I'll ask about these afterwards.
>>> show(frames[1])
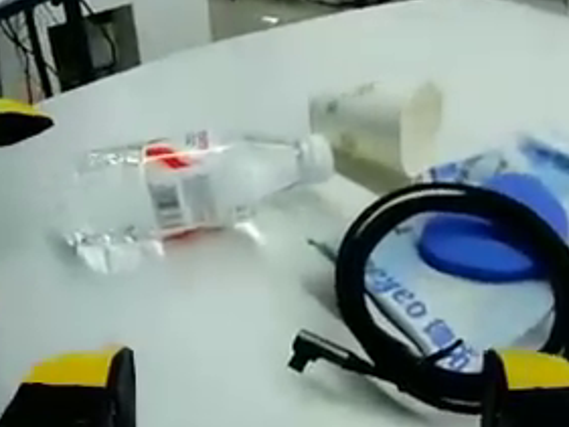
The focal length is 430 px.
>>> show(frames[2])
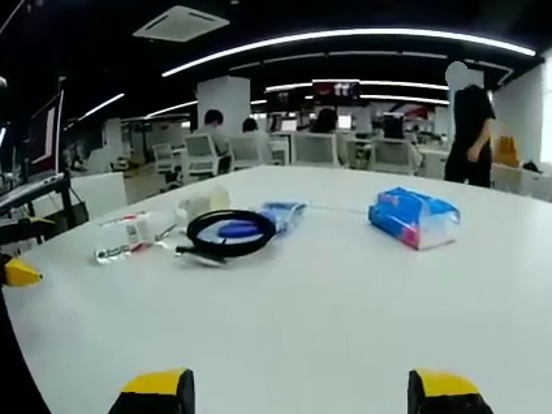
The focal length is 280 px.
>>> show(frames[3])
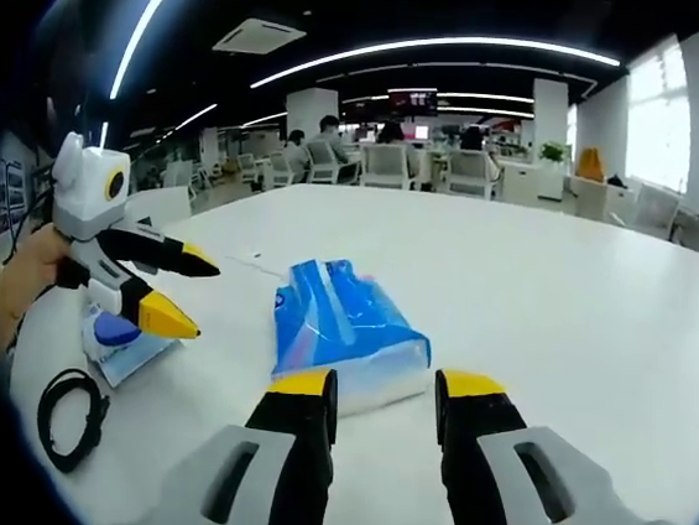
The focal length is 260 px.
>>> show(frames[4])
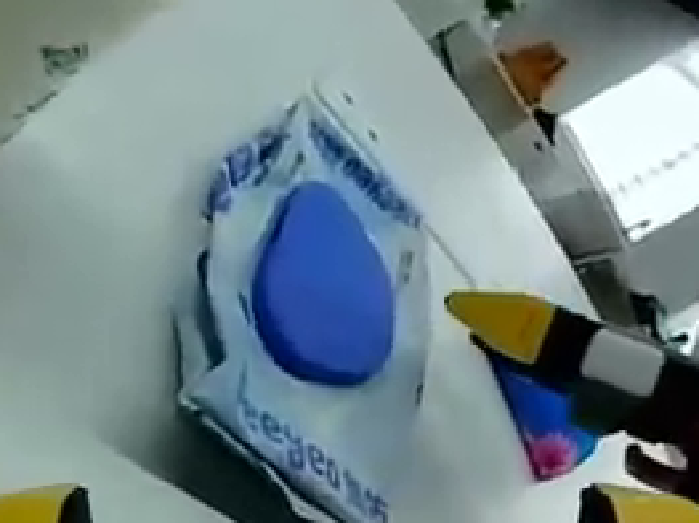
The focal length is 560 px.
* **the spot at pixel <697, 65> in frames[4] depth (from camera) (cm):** 371.7
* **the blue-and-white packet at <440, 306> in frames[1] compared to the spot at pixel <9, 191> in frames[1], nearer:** blue-and-white packet at <440, 306> in frames[1]
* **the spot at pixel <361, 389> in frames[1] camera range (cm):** 18.4
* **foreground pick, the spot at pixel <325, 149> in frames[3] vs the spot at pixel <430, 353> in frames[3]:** spot at pixel <430, 353> in frames[3]
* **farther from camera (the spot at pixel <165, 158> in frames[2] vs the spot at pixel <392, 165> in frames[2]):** spot at pixel <165, 158> in frames[2]
